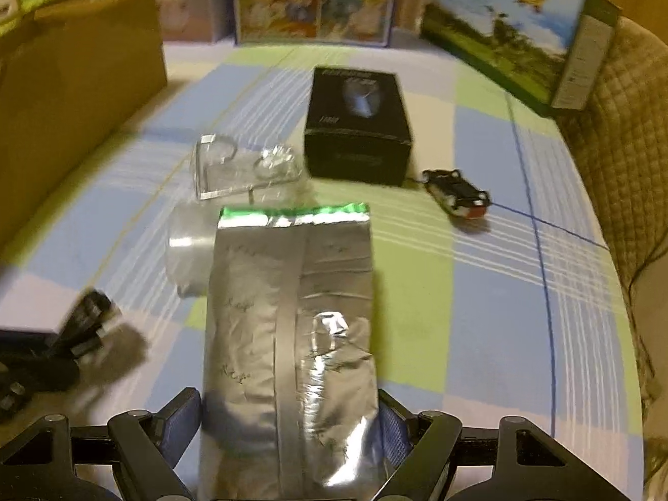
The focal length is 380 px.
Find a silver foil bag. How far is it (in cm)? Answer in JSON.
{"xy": [291, 426], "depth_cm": 11.4}
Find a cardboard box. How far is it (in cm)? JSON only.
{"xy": [527, 27], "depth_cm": 30.4}
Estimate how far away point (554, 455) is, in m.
0.063
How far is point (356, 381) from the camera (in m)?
0.118
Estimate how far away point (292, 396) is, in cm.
11.8
